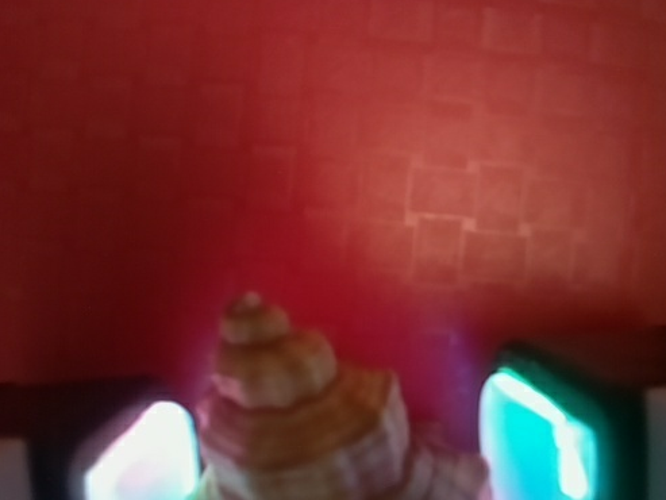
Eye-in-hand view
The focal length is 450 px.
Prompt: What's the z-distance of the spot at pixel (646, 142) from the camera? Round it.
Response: 0.07 m

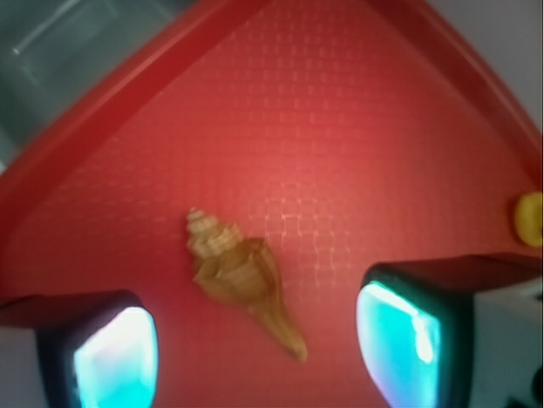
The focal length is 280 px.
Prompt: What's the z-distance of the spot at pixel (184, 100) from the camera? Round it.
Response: 0.14 m

